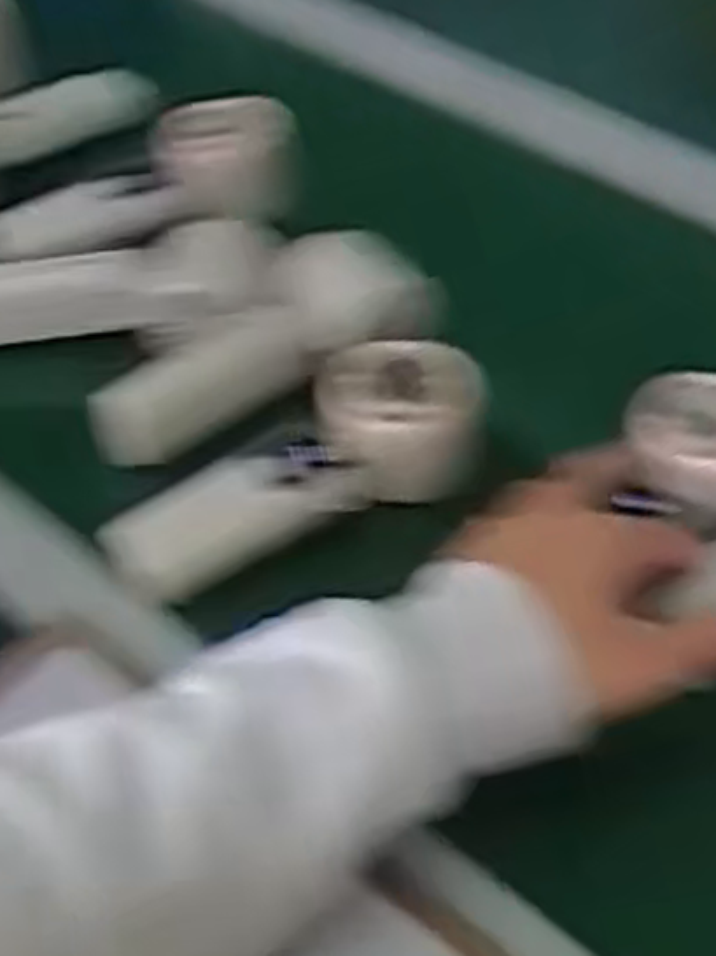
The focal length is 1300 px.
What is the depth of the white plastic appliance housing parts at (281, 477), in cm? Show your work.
Edge pixels: (95, 539), (487, 379)
Real span ~ 19.1 cm
Span in the image = sqrt((487 - 95)**2 + (539 - 379)**2) = 423 px
Depth = focal length * real span / span in the image = 1300 * 19.1 / 423 = 58.7 cm
